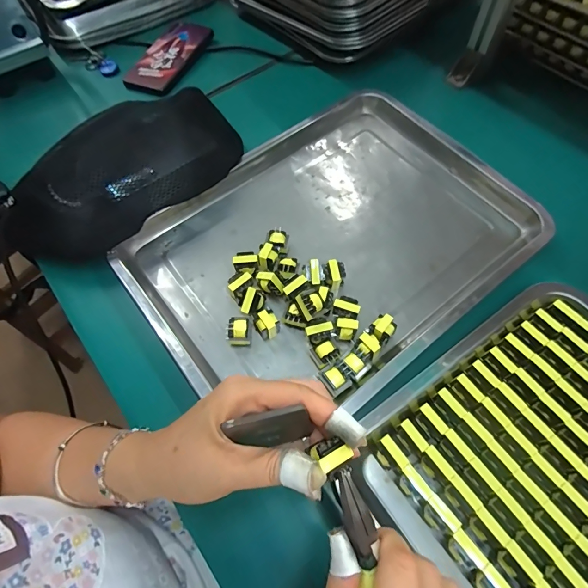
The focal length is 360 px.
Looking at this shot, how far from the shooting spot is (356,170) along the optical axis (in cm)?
44.4

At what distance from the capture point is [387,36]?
1.654ft

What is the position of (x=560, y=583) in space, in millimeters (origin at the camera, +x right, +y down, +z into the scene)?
(172, 187, 235)

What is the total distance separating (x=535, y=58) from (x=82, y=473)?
2.429 ft

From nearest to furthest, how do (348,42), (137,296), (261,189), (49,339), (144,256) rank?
(137,296) → (144,256) → (261,189) → (348,42) → (49,339)

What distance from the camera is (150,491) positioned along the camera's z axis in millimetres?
232

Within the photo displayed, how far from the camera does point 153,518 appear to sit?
34.1 cm

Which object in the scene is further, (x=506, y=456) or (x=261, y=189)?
(x=261, y=189)

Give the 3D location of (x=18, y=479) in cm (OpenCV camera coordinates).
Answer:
(-20.2, 13.6, 26.7)

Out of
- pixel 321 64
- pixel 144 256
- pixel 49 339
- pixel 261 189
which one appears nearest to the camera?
pixel 144 256

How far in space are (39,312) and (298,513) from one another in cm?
100.2

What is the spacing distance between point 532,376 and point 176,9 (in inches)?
30.67

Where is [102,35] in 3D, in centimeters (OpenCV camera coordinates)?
(-31.7, -42.9, 60.2)

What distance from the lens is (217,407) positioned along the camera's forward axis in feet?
0.701

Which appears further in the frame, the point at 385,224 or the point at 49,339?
the point at 49,339

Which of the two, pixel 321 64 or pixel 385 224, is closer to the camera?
pixel 385 224

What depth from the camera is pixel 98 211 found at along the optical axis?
0.363 metres

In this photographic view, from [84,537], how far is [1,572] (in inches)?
2.00

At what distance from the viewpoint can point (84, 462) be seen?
279 millimetres

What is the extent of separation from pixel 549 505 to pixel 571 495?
19 millimetres

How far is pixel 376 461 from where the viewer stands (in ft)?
0.955

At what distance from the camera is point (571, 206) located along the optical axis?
0.519m

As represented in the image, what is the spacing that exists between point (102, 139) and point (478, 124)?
1.644 ft
